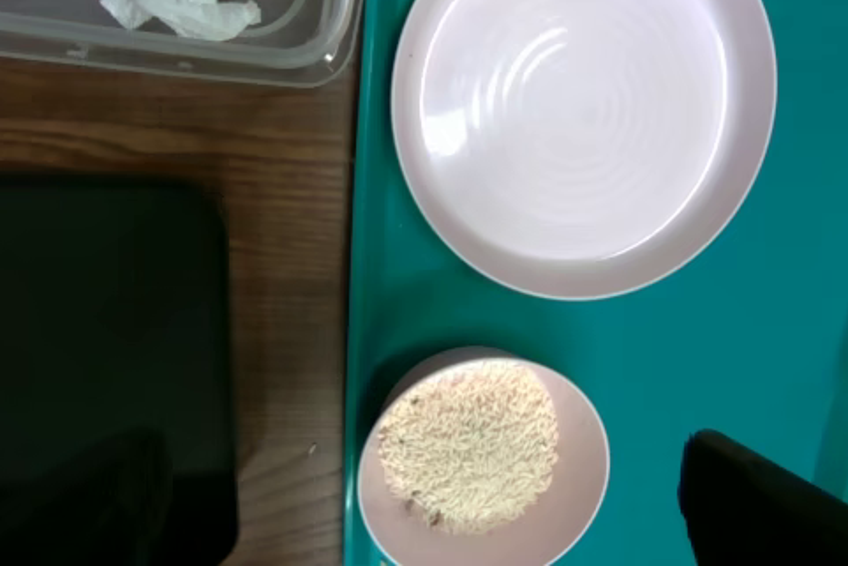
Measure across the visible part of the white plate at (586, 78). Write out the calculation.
Physical size ~ 18.6 cm
Edges: (394, 115), (773, 115)
Size in the image = 773 - 394 = 379 px
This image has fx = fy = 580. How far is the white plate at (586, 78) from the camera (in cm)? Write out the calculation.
Distance from the camera = focal length * physical size / size in the image = 580 * 18.6 / 379 = 28.5 cm
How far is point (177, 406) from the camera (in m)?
0.281
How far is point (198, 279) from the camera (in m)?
0.270
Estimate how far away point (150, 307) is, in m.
0.269
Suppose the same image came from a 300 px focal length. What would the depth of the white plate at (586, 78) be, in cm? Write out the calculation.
Distance from the camera = focal length * physical size / size in the image = 300 * 18.6 / 379 = 14.7 cm
